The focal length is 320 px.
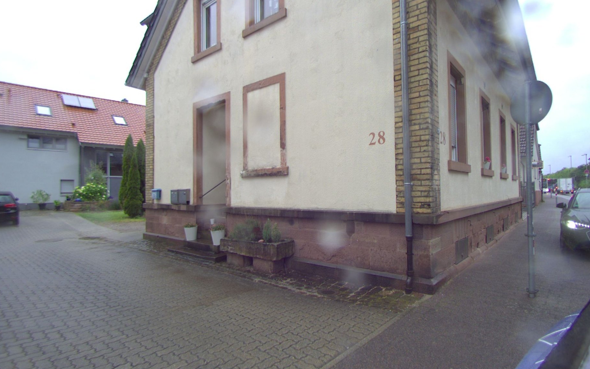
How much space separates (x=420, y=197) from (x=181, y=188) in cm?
662

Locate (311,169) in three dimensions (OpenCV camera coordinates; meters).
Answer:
(0.32, -0.28, 6.17)

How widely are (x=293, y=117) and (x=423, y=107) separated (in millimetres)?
2586

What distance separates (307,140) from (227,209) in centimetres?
273

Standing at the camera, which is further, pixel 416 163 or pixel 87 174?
pixel 87 174

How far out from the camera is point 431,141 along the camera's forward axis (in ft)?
15.4

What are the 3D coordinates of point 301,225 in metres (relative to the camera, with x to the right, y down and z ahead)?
(0.12, 0.77, 6.24)

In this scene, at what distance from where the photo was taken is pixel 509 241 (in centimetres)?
853

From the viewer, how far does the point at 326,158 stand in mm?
5960

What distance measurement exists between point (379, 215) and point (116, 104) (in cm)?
3318

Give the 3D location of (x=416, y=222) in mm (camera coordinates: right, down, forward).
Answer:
(1814, 542, 4817)

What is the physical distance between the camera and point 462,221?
19.8 feet

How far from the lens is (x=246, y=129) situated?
7336mm

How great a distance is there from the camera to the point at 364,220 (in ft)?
17.7

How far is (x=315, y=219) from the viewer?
6.05 metres

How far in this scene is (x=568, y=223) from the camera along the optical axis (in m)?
6.96

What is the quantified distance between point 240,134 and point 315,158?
231 cm

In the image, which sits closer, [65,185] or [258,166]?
[258,166]

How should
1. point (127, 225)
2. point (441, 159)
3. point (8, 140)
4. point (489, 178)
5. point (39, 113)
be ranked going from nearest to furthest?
point (441, 159) < point (489, 178) < point (127, 225) < point (8, 140) < point (39, 113)

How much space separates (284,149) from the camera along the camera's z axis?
21.7 feet

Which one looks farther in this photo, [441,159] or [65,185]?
[65,185]

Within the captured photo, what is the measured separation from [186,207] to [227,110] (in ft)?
9.72

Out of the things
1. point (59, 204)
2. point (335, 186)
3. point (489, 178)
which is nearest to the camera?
point (335, 186)
